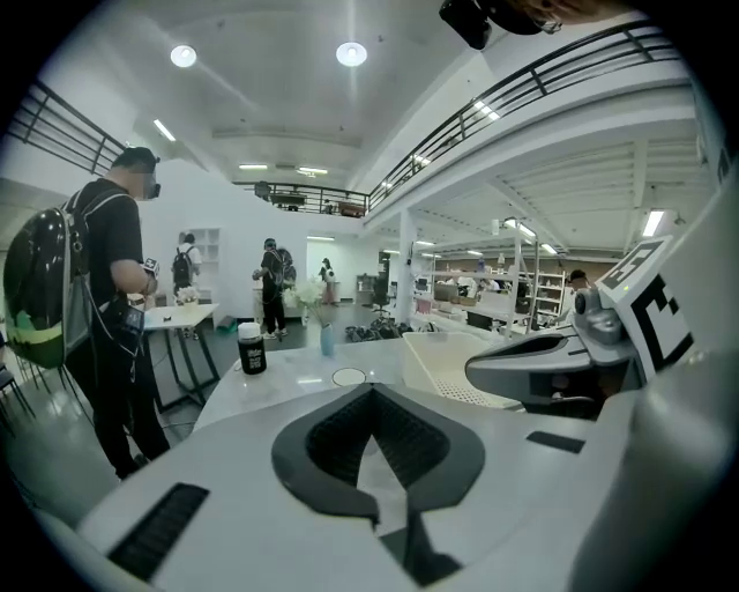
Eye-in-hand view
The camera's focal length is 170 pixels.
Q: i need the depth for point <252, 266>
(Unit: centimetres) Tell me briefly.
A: The depth of point <252, 266> is 299 centimetres.
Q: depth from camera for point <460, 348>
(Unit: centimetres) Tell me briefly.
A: The estimated depth of point <460, 348> from the camera is 55 centimetres.
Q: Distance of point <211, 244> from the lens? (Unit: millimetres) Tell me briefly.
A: The range from the camera to point <211, 244> is 2530 millimetres.
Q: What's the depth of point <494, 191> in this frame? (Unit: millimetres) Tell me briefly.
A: Point <494, 191> is at a depth of 1945 millimetres.
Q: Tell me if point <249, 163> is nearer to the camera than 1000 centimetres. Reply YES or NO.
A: YES.
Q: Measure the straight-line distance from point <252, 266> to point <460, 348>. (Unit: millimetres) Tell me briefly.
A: Measured in 3D, the distance from point <252, 266> to point <460, 348> is 3639 millimetres.
